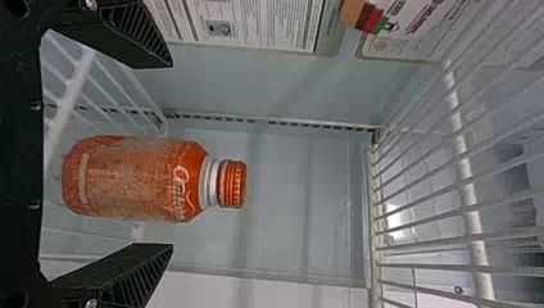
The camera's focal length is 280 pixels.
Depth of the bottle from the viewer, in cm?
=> 19.3 cm.
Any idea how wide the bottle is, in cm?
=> 6.2 cm.
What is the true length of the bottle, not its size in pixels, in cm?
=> 13.0 cm.
